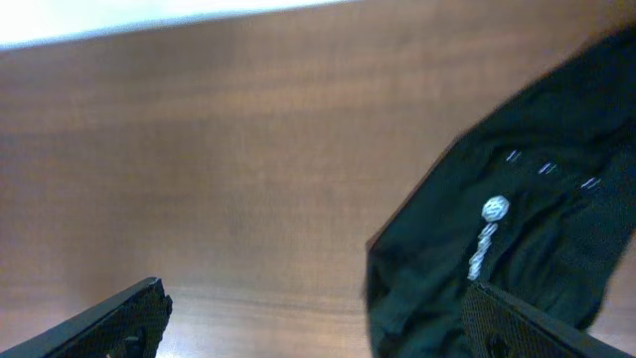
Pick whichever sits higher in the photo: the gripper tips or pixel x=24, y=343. In the photo, the gripper tips appear higher than pixel x=24, y=343.
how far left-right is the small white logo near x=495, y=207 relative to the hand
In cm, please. To be in line with the small white logo near x=495, y=207, the fingertips should slide 20.1 centimeters right.
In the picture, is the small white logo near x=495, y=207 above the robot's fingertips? Yes.
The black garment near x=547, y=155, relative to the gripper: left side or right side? With the gripper as reference, the black garment sits to the right.
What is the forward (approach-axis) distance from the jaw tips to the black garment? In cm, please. Ignoring sideways offset, the black garment is ahead of the fingertips along the gripper's axis by 25.8 centimeters.
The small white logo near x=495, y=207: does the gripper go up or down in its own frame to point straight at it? In the gripper's own frame, pointing straight at the small white logo near x=495, y=207 requires the gripper to move down.
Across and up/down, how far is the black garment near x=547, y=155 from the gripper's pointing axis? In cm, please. To center the black garment near x=547, y=155 on the tool axis, the gripper moves 25.1 centimeters right and 5.1 centimeters down.
